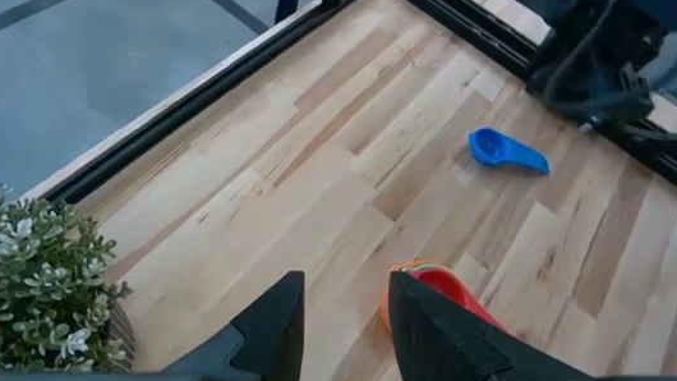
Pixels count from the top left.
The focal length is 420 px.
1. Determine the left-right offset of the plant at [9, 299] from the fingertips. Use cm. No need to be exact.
Left by 17 cm.
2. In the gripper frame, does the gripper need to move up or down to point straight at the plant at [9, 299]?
Down.
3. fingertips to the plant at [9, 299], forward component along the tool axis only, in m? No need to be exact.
0.09 m.
